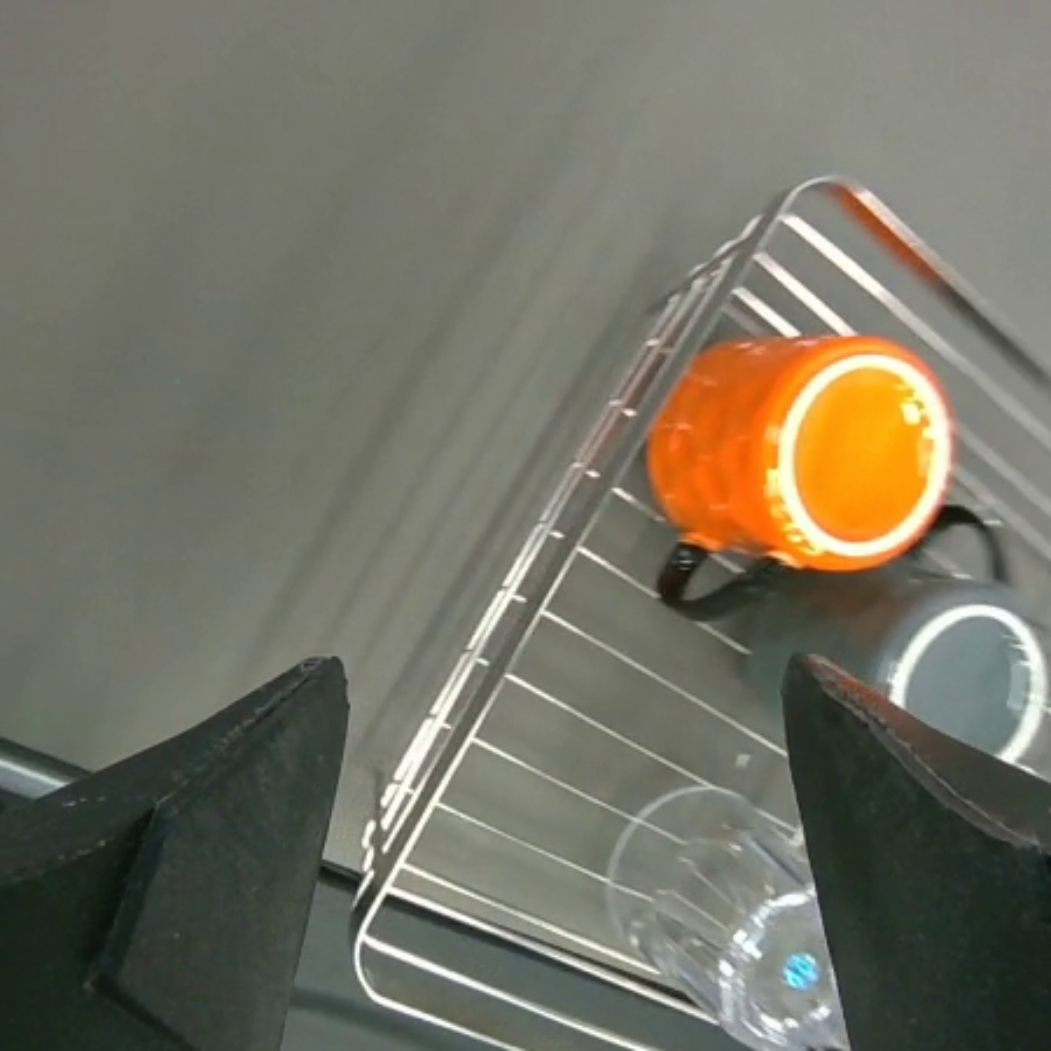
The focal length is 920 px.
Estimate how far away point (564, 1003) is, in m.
0.429
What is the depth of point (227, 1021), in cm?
9.9
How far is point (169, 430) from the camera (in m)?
0.340
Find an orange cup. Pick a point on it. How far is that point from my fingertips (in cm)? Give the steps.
Where the fingertips would meet: pixel (562, 680), depth ≈ 14.9 cm
Orange cup: pixel (802, 454), depth ≈ 30.7 cm
Forward = object depth - fingertip depth = 30.7 - 14.9 = 15.8 cm
Right of the fingertips ≈ 8.2 cm
Down from the fingertips ≈ -5.5 cm
Total distance = √(forward² + right² + down²) = √(15.8² + 8.2² + (-5.5)²) = 18.6 cm
